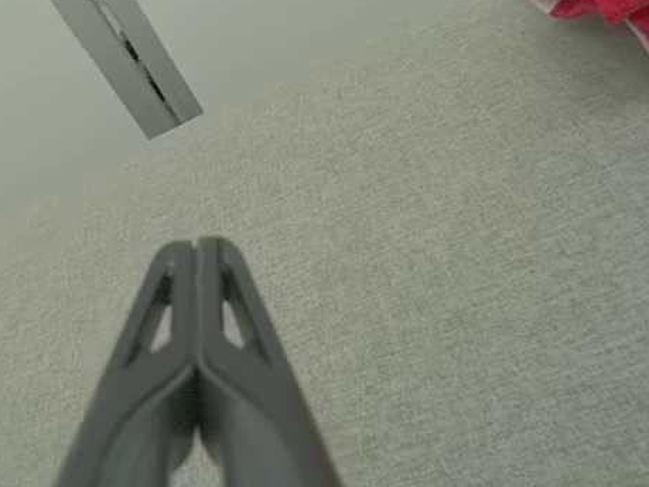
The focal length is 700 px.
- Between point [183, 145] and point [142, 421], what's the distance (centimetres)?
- Around 39.6 cm, point to point.
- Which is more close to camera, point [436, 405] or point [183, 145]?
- I'd say point [436, 405].
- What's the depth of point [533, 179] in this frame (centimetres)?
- Approximately 28.5 cm.
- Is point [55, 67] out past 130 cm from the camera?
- No
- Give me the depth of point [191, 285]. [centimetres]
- Roughly 9.3 cm from the viewpoint.
